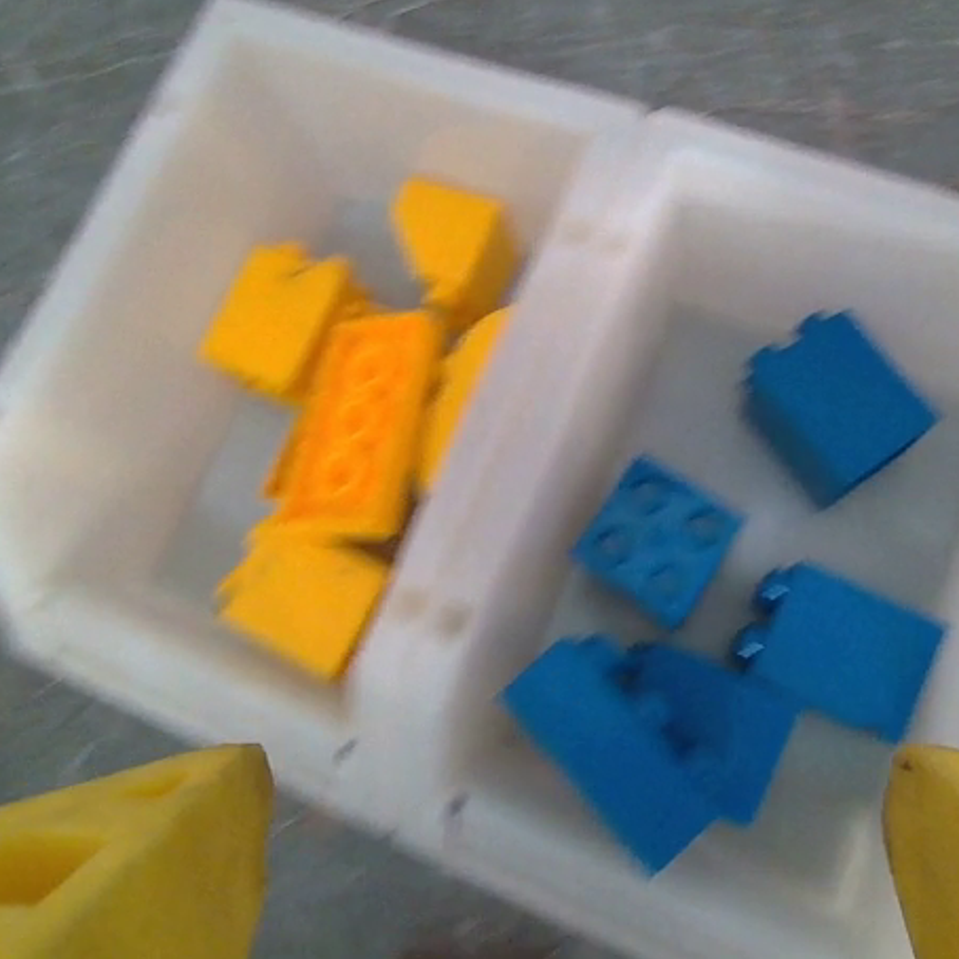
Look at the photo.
Is the 6.1 cm opening of the gripper wide enough for the studded blue plastic brick near 843,649?
(A) Yes (B) No
A
Should the blue lego near 833,406 go down or up in the frame in order to reach the studded blue plastic brick near 843,649?
(A) up (B) down
B
Right or left? Which way must the blue lego near 833,406 be moved for it to appear horizontally centred in the photo?
(A) left (B) right
A
Would a 2 cm gap between the fingers be wide enough for the blue lego near 833,406?
(A) No (B) Yes
A
